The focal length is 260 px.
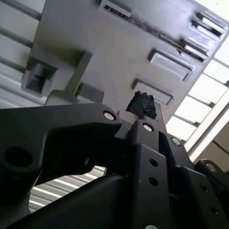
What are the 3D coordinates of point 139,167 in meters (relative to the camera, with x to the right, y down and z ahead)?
(0.008, 0.017, 0.085)

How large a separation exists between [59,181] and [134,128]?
396 millimetres

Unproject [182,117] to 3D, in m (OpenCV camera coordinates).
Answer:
(0.106, 0.005, 0.396)

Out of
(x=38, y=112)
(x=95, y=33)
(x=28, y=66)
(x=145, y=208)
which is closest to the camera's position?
(x=145, y=208)

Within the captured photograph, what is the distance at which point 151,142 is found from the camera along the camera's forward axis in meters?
0.108

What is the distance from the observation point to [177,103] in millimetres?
373

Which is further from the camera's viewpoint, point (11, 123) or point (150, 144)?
point (150, 144)

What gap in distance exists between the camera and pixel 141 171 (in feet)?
0.274

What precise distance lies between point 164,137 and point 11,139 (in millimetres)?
72

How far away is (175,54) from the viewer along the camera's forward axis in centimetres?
33.5

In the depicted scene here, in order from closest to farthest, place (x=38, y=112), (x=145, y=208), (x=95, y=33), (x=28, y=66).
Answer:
(x=145, y=208), (x=38, y=112), (x=95, y=33), (x=28, y=66)

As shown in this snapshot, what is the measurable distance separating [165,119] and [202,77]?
0.083 m

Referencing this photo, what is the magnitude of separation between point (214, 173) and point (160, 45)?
0.253 metres

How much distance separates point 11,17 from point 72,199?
324mm

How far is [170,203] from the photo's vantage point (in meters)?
0.083

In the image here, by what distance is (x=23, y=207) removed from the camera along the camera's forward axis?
7.1 centimetres

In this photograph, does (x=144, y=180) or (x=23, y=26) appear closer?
(x=144, y=180)

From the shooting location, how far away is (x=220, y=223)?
74mm

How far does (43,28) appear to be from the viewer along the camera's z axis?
33.7cm

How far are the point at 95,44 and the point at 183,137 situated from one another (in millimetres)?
200

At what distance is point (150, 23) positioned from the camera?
319 millimetres

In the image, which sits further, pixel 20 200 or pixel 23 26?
pixel 23 26

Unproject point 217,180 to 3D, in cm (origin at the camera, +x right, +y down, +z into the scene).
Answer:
(4.2, 2.7, 10.2)
